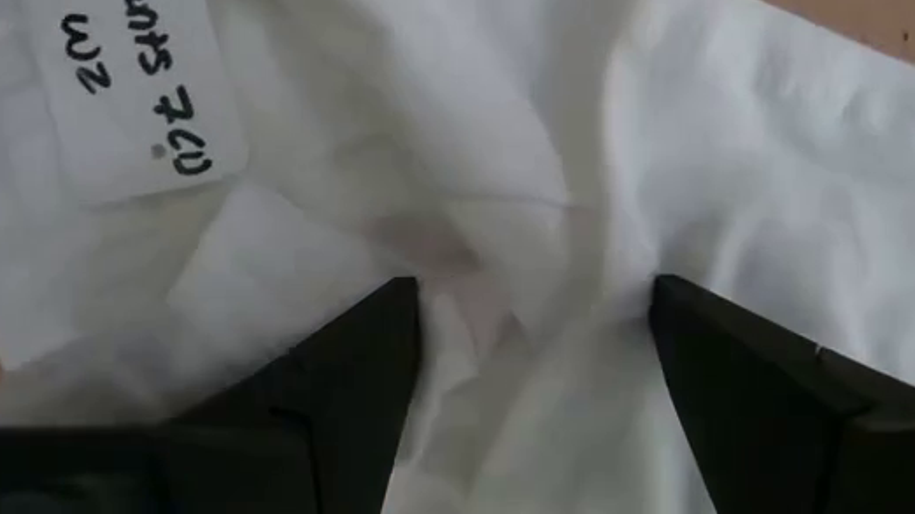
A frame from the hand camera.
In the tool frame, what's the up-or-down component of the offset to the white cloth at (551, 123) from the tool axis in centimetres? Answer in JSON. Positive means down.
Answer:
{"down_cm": -3.3}
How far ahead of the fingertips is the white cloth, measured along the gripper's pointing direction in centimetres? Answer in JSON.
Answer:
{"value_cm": 0.7}
